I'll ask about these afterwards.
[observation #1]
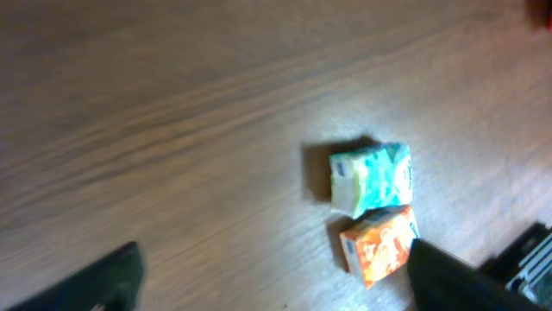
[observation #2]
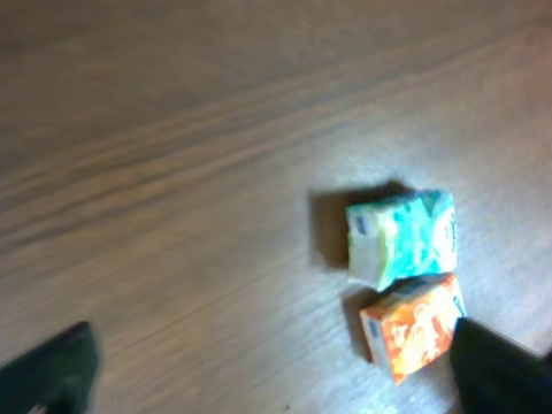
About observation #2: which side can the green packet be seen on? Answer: Right.
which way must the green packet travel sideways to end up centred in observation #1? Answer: Left.
